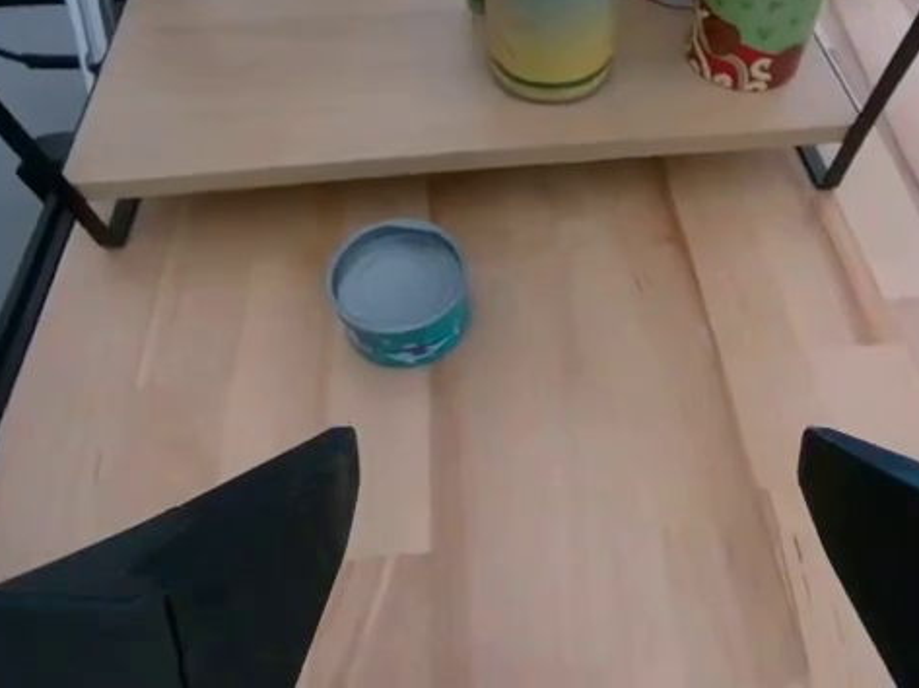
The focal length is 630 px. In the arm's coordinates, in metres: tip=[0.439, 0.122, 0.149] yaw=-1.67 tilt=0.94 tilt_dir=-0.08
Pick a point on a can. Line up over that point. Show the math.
Can: pixel (399, 282)
Where the gripper would land: (561, 618)
Offset right in the image ≈ -0.073 m
Offset up in the image ≈ 0.138 m
Image right, in the arm's axes = (cos(yaw), sin(yaw)) = (cos(-1.67), sin(-1.67)) = (-0.099, -0.995)
Image up, in the arm's axes = (-sin(yaw), cos(yaw)) = (0.995, -0.099)
Move = offset right * image right + offset up * image up = -0.073 * (-0.099, -0.995) + 0.138 * (0.995, -0.099) = (0.145, 0.059) m
New position = tip + move = (0.439, 0.122) + (0.145, 0.059) = (0.584, 0.181) m
Distance to move = sqrt(0.145^2 + 0.059^2) = 0.157 m
Already lined up (within 0.02 m)? 0.157 >= 0.02, so no
